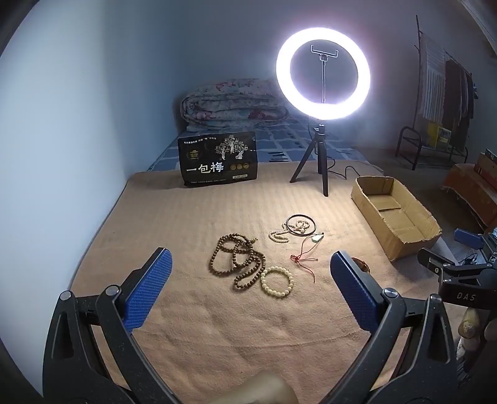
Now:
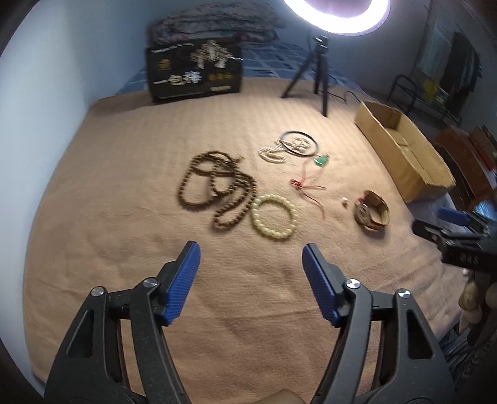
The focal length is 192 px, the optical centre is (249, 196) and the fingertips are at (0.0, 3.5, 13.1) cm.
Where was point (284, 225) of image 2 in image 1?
[284, 287]
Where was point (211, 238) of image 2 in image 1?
[232, 295]
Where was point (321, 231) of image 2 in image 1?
[311, 290]
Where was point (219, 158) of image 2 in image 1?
[239, 239]
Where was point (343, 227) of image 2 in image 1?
[329, 287]
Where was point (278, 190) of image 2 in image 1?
[281, 263]
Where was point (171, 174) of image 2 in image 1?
[203, 249]
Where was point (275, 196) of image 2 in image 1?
[278, 268]
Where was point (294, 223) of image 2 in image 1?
[291, 286]
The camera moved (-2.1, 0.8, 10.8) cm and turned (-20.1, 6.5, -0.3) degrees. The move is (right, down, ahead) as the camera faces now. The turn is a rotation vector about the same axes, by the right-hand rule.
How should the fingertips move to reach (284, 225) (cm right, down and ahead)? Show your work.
Match in image 1: (284, 287)
Lens distortion: too large to triangulate
Estimated depth ≈ 23.2 cm
Right of the camera ≈ 4.4 cm
Down from the camera ≈ 3.6 cm
Offset = (right, down, depth) − fingertips = (4.4, 3.6, 23.2) − (0.0, 3.5, 13.1) = (4.4, 0.1, 10.1) cm
If I closed now, would that point be between the fingertips? no
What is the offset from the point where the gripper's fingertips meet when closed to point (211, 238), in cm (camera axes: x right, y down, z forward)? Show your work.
Match in image 1: (232, 295)
Lens distortion: too large to triangulate
Estimated depth ≈ 21.7 cm
Right of the camera ≈ -4.4 cm
Down from the camera ≈ 4.9 cm
Offset = (right, down, depth) − fingertips = (-4.4, 4.9, 21.7) − (0.0, 3.5, 13.1) = (-4.4, 1.4, 8.6) cm
If I closed now, would that point be between the fingertips? no
